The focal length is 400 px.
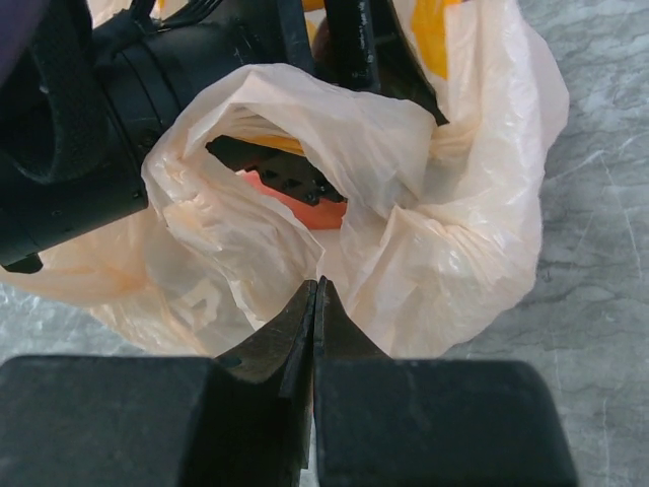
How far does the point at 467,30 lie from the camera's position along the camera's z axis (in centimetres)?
17.9

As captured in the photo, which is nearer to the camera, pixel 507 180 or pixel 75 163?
pixel 75 163

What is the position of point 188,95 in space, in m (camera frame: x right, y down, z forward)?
(-0.050, -0.050, 0.137)

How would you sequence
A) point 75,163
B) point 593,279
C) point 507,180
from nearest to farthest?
point 75,163 → point 507,180 → point 593,279

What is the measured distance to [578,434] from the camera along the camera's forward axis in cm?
19.3

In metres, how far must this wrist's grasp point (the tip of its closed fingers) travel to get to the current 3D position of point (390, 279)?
0.042

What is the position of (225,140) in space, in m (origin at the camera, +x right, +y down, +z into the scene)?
(-0.041, -0.039, 0.152)

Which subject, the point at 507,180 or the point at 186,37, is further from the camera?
the point at 507,180

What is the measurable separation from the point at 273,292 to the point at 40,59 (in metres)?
0.102

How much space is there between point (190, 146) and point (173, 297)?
0.428ft

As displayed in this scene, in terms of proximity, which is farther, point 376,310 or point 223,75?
point 376,310

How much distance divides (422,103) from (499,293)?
9.3 cm

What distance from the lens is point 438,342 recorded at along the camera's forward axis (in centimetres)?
18.0

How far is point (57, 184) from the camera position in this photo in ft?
0.388

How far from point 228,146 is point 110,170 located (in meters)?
0.044

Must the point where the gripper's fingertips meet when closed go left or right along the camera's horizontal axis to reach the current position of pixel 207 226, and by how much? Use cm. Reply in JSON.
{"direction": "left", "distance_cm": 4.0}

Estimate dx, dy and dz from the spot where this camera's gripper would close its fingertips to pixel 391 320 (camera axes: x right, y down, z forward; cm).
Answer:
(3.2, 1.7, 3.1)

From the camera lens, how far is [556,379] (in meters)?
0.200

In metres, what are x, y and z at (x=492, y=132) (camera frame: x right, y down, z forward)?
(0.070, -0.048, 0.175)

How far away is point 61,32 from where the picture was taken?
0.089 metres

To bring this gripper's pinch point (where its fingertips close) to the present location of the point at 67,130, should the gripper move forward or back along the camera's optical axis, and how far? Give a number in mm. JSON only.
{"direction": "back", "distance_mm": 44}

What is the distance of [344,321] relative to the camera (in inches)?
4.02

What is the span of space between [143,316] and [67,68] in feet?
0.578

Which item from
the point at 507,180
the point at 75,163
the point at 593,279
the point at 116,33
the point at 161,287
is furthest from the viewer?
the point at 161,287

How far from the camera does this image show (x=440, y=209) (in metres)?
0.177

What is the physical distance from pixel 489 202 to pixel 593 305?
86 millimetres

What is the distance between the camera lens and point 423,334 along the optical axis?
0.180 meters
